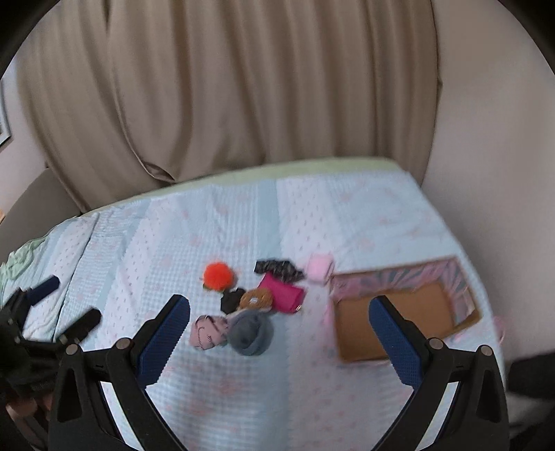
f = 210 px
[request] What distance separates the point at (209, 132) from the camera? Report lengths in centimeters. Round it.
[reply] 75
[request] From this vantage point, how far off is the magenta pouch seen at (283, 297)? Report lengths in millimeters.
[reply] 437
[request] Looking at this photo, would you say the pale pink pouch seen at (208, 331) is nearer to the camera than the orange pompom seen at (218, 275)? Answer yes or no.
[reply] yes
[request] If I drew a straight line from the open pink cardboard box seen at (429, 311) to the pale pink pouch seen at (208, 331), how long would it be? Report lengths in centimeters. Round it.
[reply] 50
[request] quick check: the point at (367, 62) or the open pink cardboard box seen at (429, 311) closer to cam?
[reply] open pink cardboard box seen at (429, 311)
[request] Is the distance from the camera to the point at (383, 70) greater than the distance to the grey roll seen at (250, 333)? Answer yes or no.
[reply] yes
